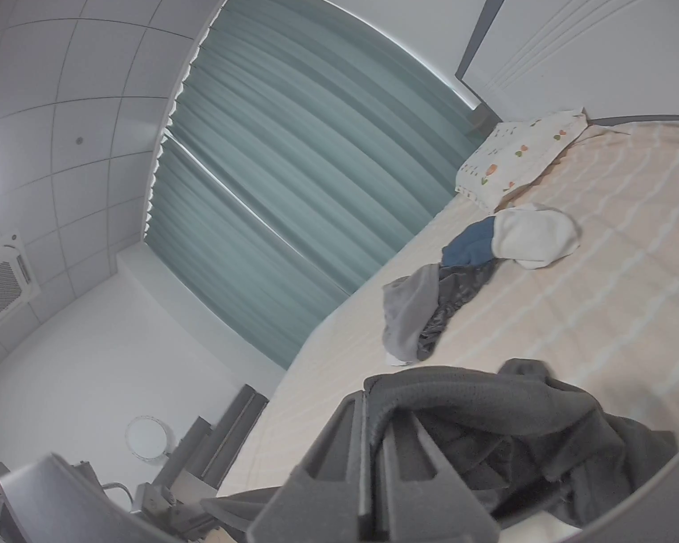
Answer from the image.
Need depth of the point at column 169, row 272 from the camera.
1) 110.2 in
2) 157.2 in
1
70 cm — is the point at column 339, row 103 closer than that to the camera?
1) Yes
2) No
2
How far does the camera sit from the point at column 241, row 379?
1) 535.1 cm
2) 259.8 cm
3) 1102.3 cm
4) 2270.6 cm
2
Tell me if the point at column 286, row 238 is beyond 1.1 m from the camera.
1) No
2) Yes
2
